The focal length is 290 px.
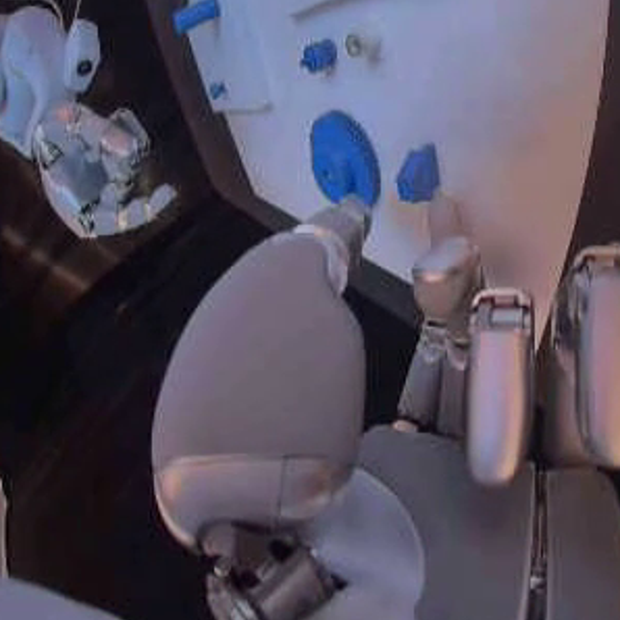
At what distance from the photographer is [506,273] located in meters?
0.128

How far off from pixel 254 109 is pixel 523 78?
0.798ft

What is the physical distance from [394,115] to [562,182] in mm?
92

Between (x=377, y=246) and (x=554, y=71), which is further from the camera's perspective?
(x=377, y=246)

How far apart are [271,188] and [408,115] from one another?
244mm

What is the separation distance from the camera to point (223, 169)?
19.45 inches

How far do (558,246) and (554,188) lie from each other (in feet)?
0.083

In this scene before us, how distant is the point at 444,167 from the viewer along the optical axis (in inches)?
4.95

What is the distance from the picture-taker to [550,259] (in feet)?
0.329

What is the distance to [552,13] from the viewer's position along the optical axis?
0.149 feet

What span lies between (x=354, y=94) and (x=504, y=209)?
0.336 ft

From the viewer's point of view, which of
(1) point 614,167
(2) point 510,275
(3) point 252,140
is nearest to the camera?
(1) point 614,167

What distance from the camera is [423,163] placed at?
121 millimetres

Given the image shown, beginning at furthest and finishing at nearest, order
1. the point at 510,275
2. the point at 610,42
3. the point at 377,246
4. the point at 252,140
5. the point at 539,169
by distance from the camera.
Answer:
1. the point at 252,140
2. the point at 377,246
3. the point at 510,275
4. the point at 539,169
5. the point at 610,42

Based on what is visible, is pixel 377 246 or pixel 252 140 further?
pixel 252 140

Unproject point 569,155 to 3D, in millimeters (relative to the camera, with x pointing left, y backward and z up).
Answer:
(-98, -69, 47)

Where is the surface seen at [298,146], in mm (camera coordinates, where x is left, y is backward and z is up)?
(14, -236, 116)

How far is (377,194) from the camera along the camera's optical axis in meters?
0.177

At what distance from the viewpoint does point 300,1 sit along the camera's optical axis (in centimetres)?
12.6

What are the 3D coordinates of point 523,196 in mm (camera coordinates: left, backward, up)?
(-95, -97, 40)

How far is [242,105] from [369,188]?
0.580 feet

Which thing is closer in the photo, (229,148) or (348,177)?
(348,177)

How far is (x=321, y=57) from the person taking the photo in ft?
0.447
